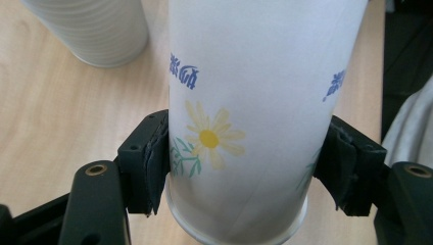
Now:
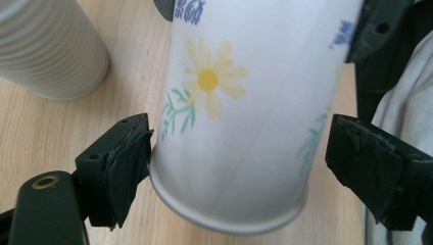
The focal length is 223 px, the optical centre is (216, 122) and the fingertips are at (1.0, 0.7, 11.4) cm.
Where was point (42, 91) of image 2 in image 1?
[84, 57]
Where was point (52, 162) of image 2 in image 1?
[88, 124]
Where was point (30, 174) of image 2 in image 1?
[67, 133]
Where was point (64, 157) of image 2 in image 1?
[100, 120]
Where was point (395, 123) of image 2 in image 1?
[419, 123]
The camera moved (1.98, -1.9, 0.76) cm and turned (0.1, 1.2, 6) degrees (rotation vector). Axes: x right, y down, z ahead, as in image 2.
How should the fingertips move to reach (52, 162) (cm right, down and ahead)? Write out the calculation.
In image 1: (88, 124)
Lens distortion: small
Without the rotation = (88, 124) rotated by (-0.1, -1.2, -6) degrees = (83, 138)
Shift in x = 83 − 52 = 31 px
Pixels from centre = 83 − 216 = -133 px
Depth = (focal length × move right − pixels from centre × move ahead) / shift = (223 × 1.98 − (-133) × 0.76) / 31 = (441.54 − (-101.08)) / 31 = 542.62 / 31 = 17.5 cm
Right of the camera ≈ -13.1 cm
Down from the camera ≈ 3.2 cm
From the fingertips = (right, down, depth) − fingertips = (-13.1, 3.2, 17.5) − (1.0, 0.7, 11.4) = (-14.1, 2.5, 6.1) cm
Between the fingers? no
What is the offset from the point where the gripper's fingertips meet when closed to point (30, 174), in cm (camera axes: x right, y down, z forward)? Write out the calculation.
In image 1: (67, 133)
Lens distortion: small
Without the rotation = (67, 133) rotated by (-0.1, -1.2, -6) degrees = (62, 150)
Shift in x = 62 − 30 = 32 px
Pixels from centre = 62 − 216 = -154 px
Depth = (focal length × move right − pixels from centre × move ahead) / shift = (223 × 1.98 − (-154) × 0.76) / 32 = (441.54 − (-117.04)) / 32 = 558.58 / 32 = 17.5 cm
Right of the camera ≈ -14.8 cm
Down from the camera ≈ 4.1 cm
From the fingertips = (right, down, depth) − fingertips = (-14.8, 4.1, 17.5) − (1.0, 0.7, 11.4) = (-15.8, 3.4, 6.1) cm
Between the fingers? no
